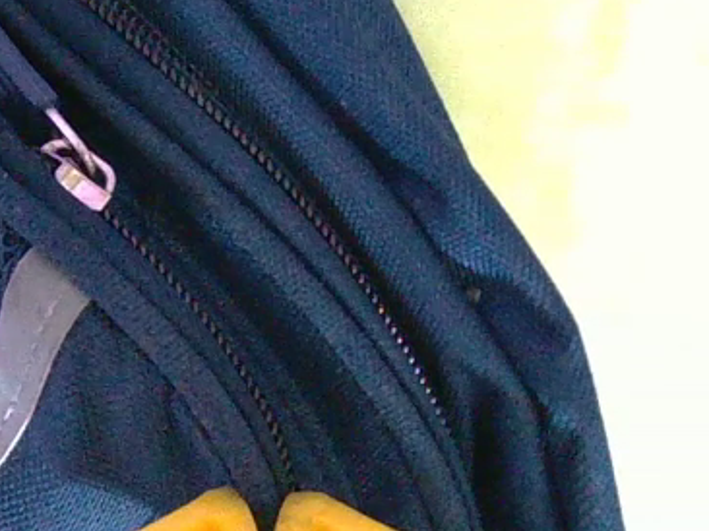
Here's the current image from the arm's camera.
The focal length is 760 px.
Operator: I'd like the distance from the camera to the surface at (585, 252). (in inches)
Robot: Depth: 6.3 inches.
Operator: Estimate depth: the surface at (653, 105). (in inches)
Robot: Approximately 6.2 inches.
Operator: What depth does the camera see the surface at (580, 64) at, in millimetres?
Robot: The surface at (580, 64) sits about 158 millimetres away.
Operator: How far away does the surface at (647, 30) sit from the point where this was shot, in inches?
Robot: The camera is 6.2 inches from the surface at (647, 30).
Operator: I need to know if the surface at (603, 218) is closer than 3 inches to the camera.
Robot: no
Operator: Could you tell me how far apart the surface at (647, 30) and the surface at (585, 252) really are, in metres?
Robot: Roughly 0.045 metres in a straight line.
